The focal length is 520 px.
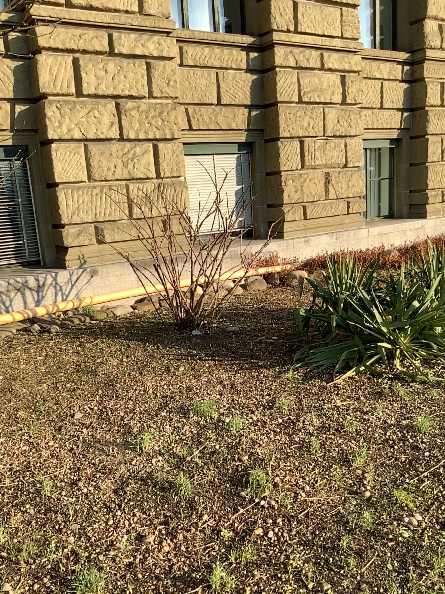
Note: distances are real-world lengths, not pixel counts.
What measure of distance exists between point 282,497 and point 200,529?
431 millimetres

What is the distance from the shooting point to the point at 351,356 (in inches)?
161

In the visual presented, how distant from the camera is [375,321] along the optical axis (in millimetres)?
4189

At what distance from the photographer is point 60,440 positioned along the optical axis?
306cm

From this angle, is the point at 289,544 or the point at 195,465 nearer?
the point at 289,544

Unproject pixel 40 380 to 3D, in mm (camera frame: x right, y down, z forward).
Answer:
(-1365, 632, 3909)

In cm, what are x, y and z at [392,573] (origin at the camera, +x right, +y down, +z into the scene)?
(65, 105, 199)

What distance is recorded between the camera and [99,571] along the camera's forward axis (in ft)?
6.69

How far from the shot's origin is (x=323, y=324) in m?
4.51

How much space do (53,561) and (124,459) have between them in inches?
31.2

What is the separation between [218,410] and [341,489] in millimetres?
1080

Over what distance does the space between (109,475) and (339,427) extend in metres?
1.35

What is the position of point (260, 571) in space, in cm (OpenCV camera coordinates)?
(14, 106, 202)

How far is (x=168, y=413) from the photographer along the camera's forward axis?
339 cm

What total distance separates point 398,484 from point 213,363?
195 centimetres

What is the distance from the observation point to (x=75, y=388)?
3812mm

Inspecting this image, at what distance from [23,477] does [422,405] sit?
7.82 ft

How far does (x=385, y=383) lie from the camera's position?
3.65 metres

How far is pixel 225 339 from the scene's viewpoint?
15.8 ft
